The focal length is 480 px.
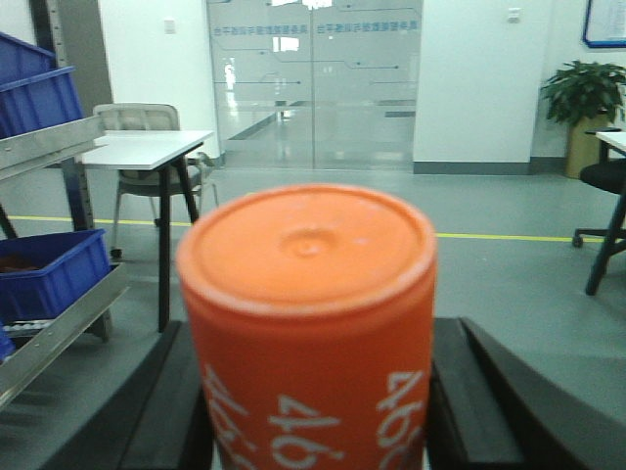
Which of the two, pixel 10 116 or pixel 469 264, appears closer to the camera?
pixel 10 116

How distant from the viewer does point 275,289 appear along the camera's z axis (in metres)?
0.07

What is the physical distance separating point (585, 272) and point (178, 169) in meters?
2.00

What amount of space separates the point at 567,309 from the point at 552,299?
9.8 cm

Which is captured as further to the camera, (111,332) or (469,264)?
(469,264)

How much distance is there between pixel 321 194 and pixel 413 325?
3.3 cm

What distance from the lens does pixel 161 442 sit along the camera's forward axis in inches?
2.86

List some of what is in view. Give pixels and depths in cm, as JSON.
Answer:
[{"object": "orange capacitor", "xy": [308, 323], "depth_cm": 6.7}]

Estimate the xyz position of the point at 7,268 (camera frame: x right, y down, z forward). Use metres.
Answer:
(-1.047, 0.173, 1.661)

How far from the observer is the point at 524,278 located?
2.34m

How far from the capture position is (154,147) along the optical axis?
81.55 inches

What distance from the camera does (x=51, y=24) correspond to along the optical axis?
4.814ft

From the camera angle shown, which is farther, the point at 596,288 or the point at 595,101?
the point at 595,101

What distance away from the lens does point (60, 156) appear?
1.47 m

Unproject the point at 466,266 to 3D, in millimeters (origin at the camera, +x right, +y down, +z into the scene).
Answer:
(782, 249, 2486)

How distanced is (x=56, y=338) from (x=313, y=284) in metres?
1.61

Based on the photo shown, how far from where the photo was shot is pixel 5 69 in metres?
1.28

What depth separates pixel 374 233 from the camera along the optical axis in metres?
0.08
